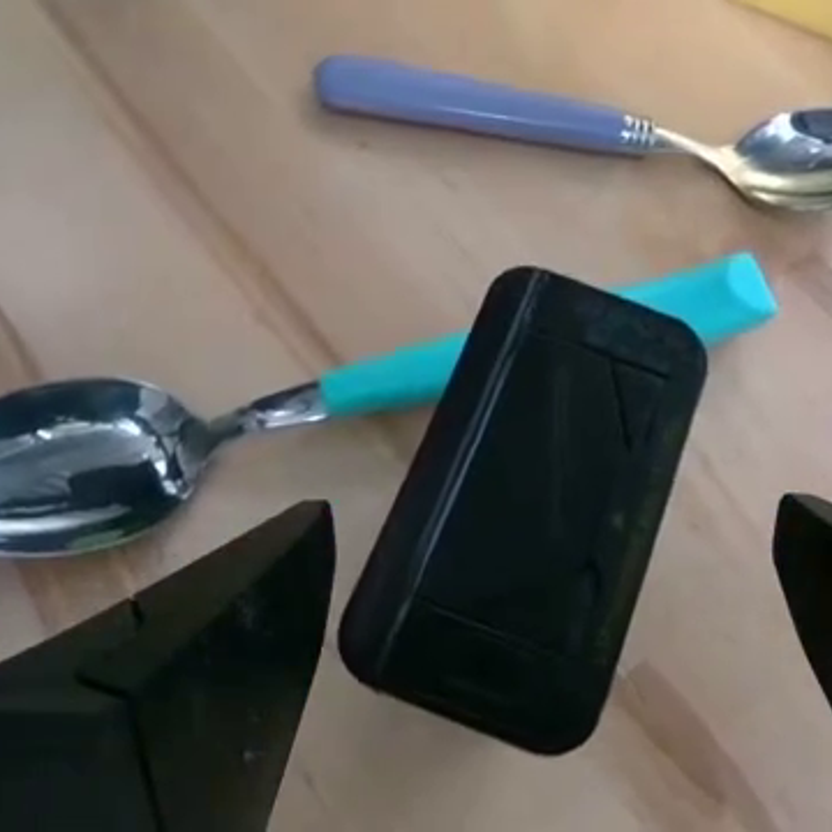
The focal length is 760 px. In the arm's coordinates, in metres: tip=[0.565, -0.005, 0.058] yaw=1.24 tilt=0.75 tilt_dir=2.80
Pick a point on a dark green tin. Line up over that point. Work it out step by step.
Dark green tin: pixel (530, 509)
Where the gripper would land: (575, 542)
Offset right in the picture: about -0.007 m
Offset up in the picture: about 0.002 m
Picture right, in the arm's axes = (cos(yaw), sin(yaw)) = (cos(1.24), sin(1.24)) = (0.325, 0.946)
Picture up, in the arm's axes = (-sin(yaw), cos(yaw)) = (-0.946, 0.325)
Move = offset right * picture right + offset up * picture up = -0.007 * (0.325, 0.946) + 0.002 * (-0.946, 0.325) = (-0.004, -0.006) m
New position = tip + move = (0.565, -0.005) + (-0.004, -0.006) = (0.561, -0.011) m
Length of the move = sqrt((-0.004)^2 + (-0.006)^2) = 0.007 m
Lined up to begin with (within 0.02 m)? 0.007 < 0.02, so yes
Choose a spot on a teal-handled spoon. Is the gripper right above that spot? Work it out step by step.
Teal-handled spoon: pixel (114, 451)
Where the gripper would land: (575, 542)
Offset right in the picture: about -0.092 m
Offset up in the picture: about 0.028 m
Picture right, in the arm's axes = (cos(yaw), sin(yaw)) = (cos(1.24), sin(1.24)) = (0.325, 0.946)
Picture up, in the arm's axes = (-sin(yaw), cos(yaw)) = (-0.946, 0.325)
Move = offset right * picture right + offset up * picture up = -0.092 * (0.325, 0.946) + 0.028 * (-0.946, 0.325) = (-0.056, -0.078) m
New position = tip + move = (0.565, -0.005) + (-0.056, -0.078) = (0.509, -0.083) m
Length of the move = sqrt((-0.056)^2 + (-0.078)^2) = 0.096 m
Lined up (within 0.02 m)? 0.096 >= 0.02, so no
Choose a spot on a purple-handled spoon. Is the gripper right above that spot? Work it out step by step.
Purple-handled spoon: pixel (574, 121)
Where the gripper would land: (575, 542)
Offset right in the picture: about 0.009 m
Offset up in the picture: about 0.129 m
Picture right, in the arm's axes = (cos(yaw), sin(yaw)) = (cos(1.24), sin(1.24)) = (0.325, 0.946)
Picture up, in the arm's axes = (-sin(yaw), cos(yaw)) = (-0.946, 0.325)
Move = offset right * picture right + offset up * picture up = 0.009 * (0.325, 0.946) + 0.129 * (-0.946, 0.325) = (-0.119, 0.050) m
New position = tip + move = (0.565, -0.005) + (-0.119, 0.050) = (0.446, 0.045) m
Length of the move = sqrt((-0.119)^2 + 0.050^2) = 0.129 m
Lined up (within 0.02 m)? 0.129 >= 0.02, so no
